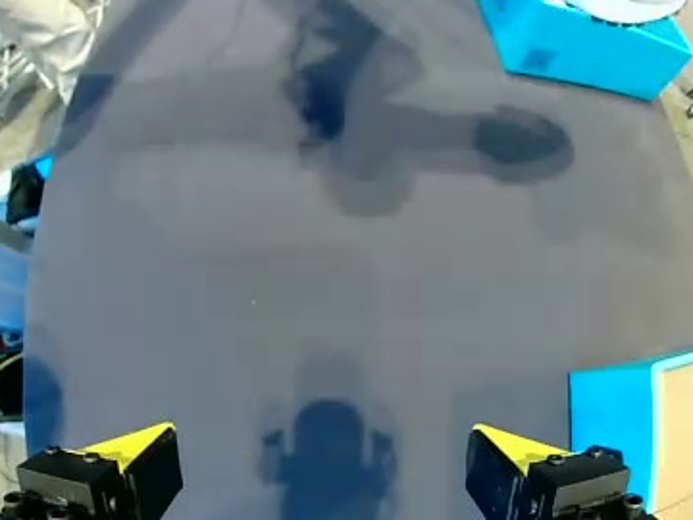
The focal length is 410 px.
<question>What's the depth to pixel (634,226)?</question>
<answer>Around 17.6 inches</answer>
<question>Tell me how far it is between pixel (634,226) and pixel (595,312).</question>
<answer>Around 5.8 inches</answer>
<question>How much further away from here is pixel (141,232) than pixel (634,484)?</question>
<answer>Around 6.7 inches</answer>
